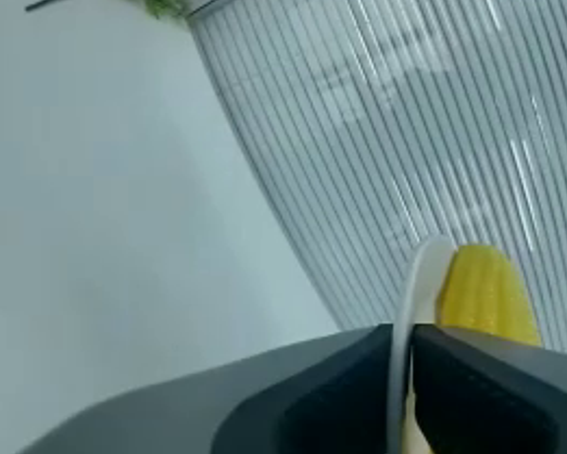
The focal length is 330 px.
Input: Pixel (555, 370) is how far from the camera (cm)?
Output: 6.0 cm
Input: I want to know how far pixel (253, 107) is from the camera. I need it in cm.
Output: 64.5 cm
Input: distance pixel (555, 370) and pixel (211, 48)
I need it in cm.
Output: 72.2 cm
